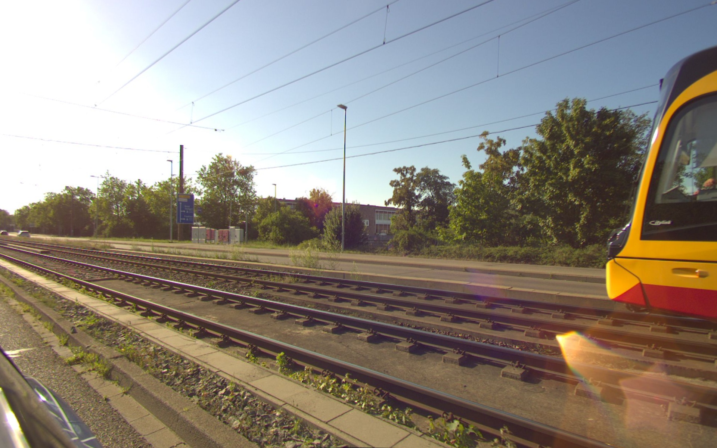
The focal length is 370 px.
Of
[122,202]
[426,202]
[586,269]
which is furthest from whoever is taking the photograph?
[122,202]

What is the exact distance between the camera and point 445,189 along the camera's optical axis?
4284 centimetres

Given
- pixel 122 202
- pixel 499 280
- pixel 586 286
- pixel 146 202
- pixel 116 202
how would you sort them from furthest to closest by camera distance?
pixel 116 202 → pixel 122 202 → pixel 146 202 → pixel 499 280 → pixel 586 286

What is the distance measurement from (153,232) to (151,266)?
2606 inches

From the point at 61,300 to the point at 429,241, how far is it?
50.7 ft

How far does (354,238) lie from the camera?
2282cm

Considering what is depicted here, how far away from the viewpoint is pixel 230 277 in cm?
1251

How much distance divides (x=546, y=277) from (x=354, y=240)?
1245 cm

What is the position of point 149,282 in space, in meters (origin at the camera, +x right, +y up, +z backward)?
(-5.78, -1.65, -10.58)

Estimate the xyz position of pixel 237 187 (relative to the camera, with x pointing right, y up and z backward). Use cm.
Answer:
(-1885, 560, -6079)

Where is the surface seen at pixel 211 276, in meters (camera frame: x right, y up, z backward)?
(-4.45, -1.65, -11.77)

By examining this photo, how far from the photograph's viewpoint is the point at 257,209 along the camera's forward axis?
63.6 meters

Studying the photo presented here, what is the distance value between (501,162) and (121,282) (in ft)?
79.4

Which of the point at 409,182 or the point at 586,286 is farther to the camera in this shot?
the point at 409,182

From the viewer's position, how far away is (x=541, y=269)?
45.2 feet

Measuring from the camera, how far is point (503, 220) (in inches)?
694

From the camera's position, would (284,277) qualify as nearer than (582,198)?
Yes

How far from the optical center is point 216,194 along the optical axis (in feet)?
212

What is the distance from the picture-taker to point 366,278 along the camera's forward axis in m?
10.9

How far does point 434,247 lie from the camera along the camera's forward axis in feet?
61.8

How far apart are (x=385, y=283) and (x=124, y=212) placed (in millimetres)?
84015

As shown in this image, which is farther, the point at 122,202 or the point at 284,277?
the point at 122,202

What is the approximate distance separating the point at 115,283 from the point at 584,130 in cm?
1789
